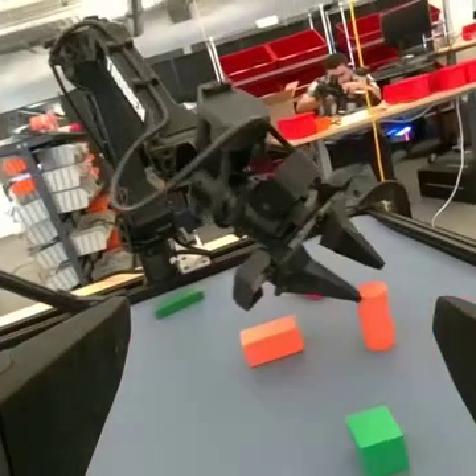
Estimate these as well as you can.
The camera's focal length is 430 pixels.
Input: If the green block @ (376,431) rolls and bumps the red rectangular block @ (273,341), does the red rectangular block @ (273,341) get pushed right or left as the camera sees it? Return JSON.
Output: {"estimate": "left"}
Input: Suppose the green block @ (376,431) gets nudged to the left in the picture; would it end up more centred? Return JSON.
Output: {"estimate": "yes"}
Input: If an ultrasonic sensor beside the lens pinged both, which echo would return first: the green block @ (376,431) or the red rectangular block @ (273,341)? Return JSON.
Output: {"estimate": "the green block"}
Input: Sorting items by how far they are from the camera, farthest first, does the red rectangular block @ (273,341) come after the green block @ (376,431)? Return JSON.
Output: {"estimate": "no"}
